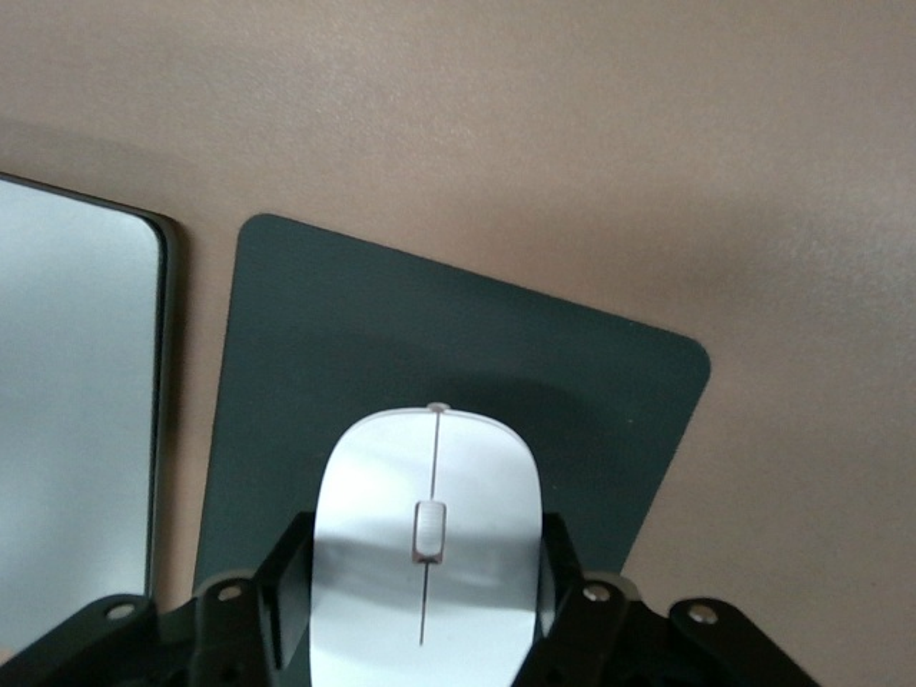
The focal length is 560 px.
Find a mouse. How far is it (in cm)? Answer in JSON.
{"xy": [427, 514], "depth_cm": 13.0}
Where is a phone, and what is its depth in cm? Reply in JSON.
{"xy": [88, 264], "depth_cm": 18.8}
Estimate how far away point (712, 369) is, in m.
0.180
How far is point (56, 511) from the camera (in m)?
0.222
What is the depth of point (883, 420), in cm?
17.7
